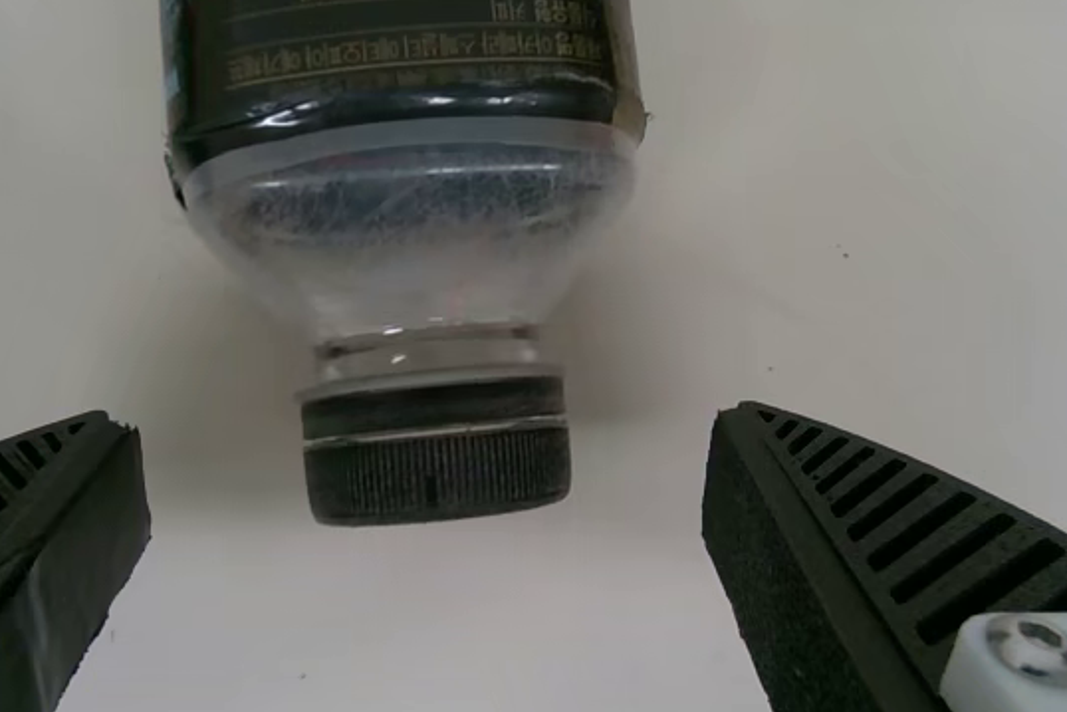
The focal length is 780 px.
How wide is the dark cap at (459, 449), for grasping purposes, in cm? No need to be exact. About 2 centimeters across.
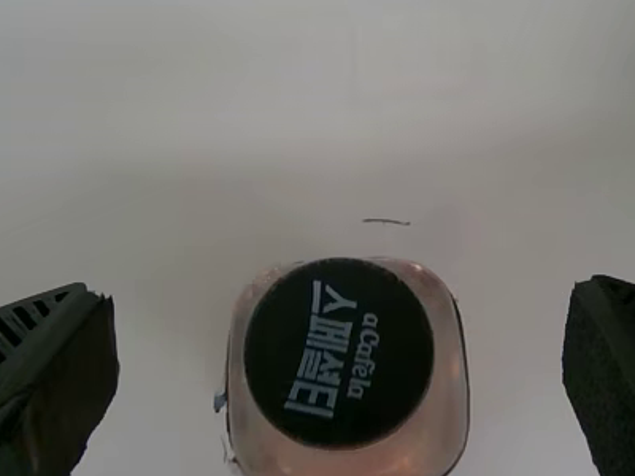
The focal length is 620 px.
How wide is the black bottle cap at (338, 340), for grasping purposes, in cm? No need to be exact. About 4 centimeters across.
